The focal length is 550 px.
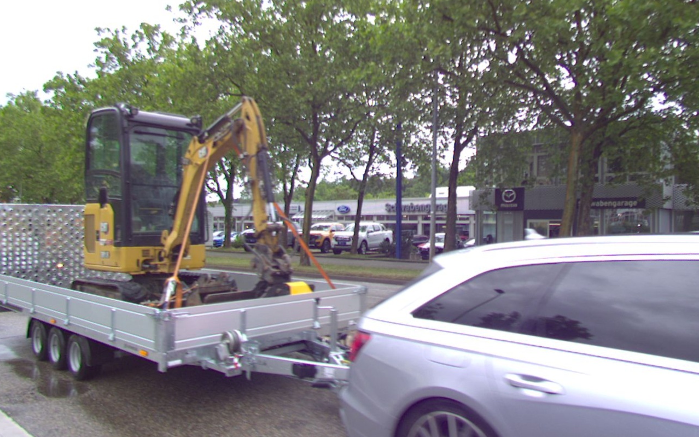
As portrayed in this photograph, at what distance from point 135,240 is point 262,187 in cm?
211

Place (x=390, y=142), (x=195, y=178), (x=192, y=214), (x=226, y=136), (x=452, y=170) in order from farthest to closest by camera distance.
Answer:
1. (x=452, y=170)
2. (x=390, y=142)
3. (x=195, y=178)
4. (x=226, y=136)
5. (x=192, y=214)

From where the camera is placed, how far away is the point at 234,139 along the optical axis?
5.09 meters

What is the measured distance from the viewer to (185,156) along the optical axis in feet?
18.7

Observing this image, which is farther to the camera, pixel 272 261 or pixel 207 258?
pixel 207 258

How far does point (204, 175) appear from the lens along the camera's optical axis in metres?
5.93

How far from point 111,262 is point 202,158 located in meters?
1.63

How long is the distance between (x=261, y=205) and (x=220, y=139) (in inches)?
33.4

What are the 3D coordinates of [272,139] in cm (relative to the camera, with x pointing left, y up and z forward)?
(71, 72, 521)

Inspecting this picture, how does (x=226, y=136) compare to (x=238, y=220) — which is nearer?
(x=238, y=220)

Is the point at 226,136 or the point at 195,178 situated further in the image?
the point at 195,178

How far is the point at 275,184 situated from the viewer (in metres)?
5.03

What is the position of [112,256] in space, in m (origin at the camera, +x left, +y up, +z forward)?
(2.59, -0.41, 6.32)

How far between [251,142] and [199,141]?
3.25 feet

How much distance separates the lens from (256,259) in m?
4.88

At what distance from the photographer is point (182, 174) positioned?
5994mm

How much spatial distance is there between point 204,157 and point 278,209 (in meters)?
1.19

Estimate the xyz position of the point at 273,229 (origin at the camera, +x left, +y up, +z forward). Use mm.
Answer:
(662, -100, 4880)

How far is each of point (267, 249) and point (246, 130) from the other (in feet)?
3.69

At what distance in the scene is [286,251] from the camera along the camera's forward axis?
4939 mm

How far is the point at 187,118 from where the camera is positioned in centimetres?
679

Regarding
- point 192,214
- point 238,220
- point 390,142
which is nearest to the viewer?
point 238,220

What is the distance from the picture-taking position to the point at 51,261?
27.7 feet
